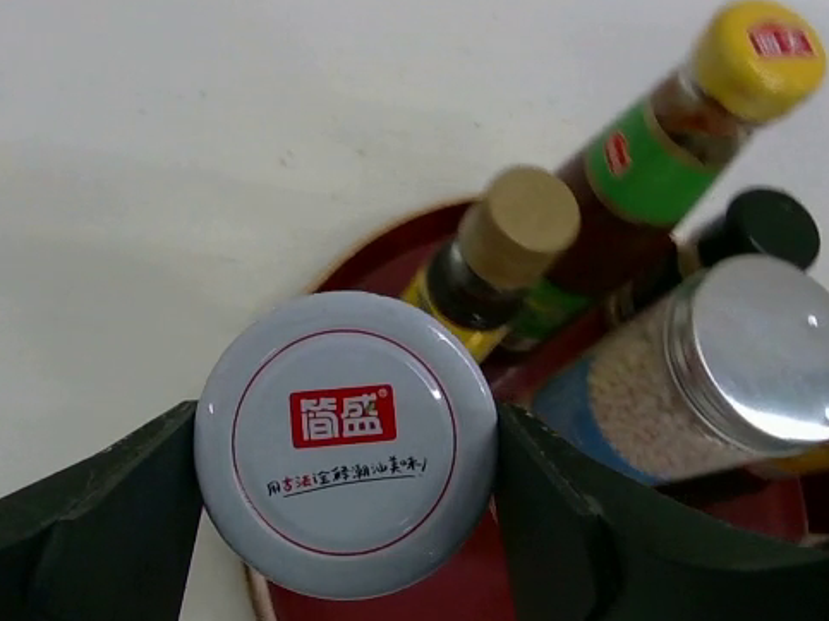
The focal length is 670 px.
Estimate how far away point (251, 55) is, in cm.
37.7
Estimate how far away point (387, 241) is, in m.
0.330
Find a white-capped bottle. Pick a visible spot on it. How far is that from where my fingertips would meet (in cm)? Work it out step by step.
Where the fingertips would meet: at (348, 418), depth ≈ 14.9 cm
White-capped bottle: at (345, 369), depth ≈ 13.5 cm
Forward = object depth − fingertip depth = 13.5 − 14.9 = -1.4 cm
Right of the fingertips ≈ 0.0 cm
Down from the fingertips ≈ -1.1 cm
Straight-line distance = √(forward² + right² + down²) = √((-1.4)² + 0.0² + (-1.1)²) = 1.8 cm
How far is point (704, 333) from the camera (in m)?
0.187
